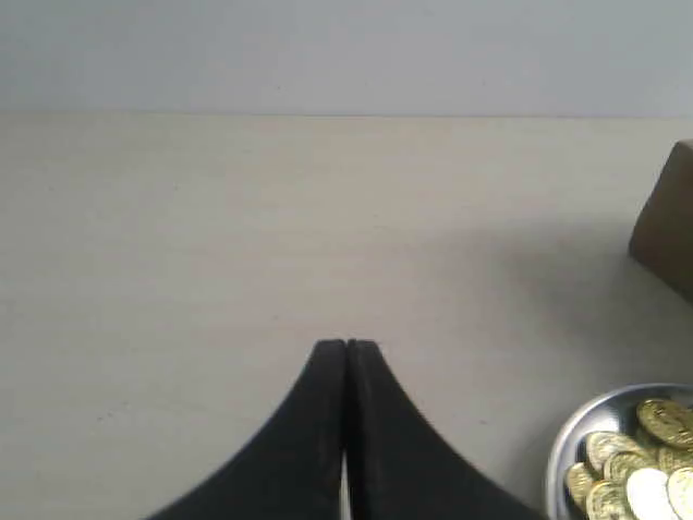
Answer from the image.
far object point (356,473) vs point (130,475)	Point (130,475)
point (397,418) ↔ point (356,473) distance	1.4 centimetres
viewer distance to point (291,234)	45.6 centimetres
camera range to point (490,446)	30.5 centimetres
